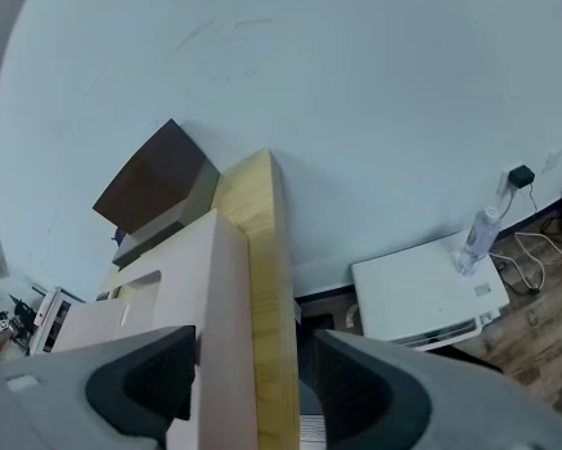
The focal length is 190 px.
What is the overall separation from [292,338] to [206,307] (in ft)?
0.289

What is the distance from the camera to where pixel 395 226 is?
0.529m

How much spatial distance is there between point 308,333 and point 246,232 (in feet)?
2.348

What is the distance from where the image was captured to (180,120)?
30.9 centimetres

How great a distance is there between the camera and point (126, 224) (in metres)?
0.313

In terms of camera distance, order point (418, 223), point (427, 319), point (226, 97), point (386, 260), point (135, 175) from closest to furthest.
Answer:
point (135, 175) < point (226, 97) < point (427, 319) < point (418, 223) < point (386, 260)

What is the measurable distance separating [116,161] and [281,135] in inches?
14.54

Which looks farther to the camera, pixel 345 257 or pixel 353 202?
pixel 345 257

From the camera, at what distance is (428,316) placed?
1.456 ft

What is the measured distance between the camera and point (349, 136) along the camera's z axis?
35.2cm

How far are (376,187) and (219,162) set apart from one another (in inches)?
13.84

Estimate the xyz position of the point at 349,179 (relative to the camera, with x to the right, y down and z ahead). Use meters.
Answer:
(0.150, -0.100, 0.420)

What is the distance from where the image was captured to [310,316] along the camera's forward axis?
31.57 inches

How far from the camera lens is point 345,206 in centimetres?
47.3

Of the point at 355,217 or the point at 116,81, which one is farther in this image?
the point at 355,217

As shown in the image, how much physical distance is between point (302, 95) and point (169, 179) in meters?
0.254

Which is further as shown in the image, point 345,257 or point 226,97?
point 345,257

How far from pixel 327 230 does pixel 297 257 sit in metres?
0.143

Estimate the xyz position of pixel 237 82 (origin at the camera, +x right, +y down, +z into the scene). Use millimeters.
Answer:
(-65, -233, 277)

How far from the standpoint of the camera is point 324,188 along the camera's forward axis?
436mm

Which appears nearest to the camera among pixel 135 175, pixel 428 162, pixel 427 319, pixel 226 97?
pixel 135 175

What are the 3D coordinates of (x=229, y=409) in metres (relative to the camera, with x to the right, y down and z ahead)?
(-0.028, 0.112, 0.087)

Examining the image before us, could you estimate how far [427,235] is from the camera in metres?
0.558
